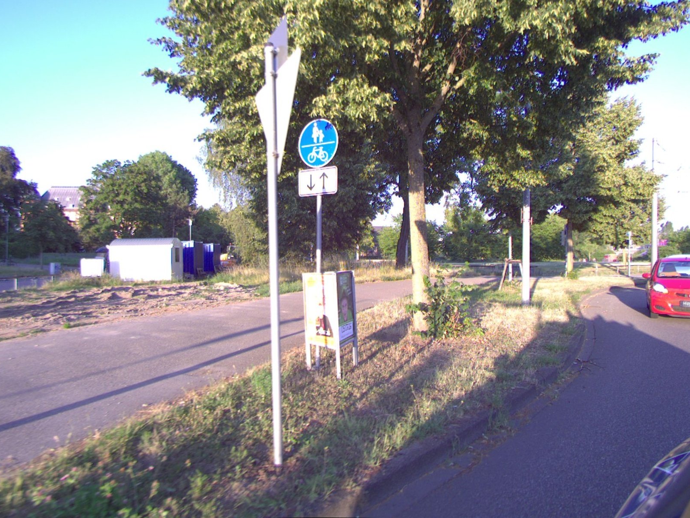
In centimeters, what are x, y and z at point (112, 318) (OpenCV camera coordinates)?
(-500, 123, 899)

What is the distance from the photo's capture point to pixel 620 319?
10.2 metres

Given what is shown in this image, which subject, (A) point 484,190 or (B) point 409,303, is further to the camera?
(A) point 484,190

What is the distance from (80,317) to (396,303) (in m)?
7.59

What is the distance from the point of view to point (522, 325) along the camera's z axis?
8723 millimetres

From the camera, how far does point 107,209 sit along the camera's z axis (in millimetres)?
69246

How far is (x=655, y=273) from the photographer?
36.9 ft

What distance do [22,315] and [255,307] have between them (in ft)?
16.6

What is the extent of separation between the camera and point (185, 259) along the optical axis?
1103 inches

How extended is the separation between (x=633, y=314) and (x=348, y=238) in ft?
40.5

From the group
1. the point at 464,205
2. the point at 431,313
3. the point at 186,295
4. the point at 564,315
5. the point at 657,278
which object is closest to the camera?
the point at 431,313

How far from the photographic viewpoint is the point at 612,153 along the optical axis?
19.9 m

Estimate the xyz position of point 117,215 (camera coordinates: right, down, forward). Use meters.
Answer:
(-38.27, -7.10, 70.00)

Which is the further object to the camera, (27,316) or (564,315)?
(564,315)

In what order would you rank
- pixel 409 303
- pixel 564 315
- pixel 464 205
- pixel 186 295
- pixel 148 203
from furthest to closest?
1. pixel 148 203
2. pixel 464 205
3. pixel 186 295
4. pixel 564 315
5. pixel 409 303

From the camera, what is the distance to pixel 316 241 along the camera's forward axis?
70.9 ft

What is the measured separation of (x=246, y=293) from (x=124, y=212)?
190ft

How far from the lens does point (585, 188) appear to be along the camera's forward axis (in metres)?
21.0

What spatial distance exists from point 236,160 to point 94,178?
71207 millimetres

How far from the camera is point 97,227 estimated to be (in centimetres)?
6439

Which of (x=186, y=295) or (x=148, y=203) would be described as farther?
(x=148, y=203)

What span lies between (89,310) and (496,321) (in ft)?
30.7

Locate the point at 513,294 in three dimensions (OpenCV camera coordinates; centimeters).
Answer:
(550, 112, 1430)
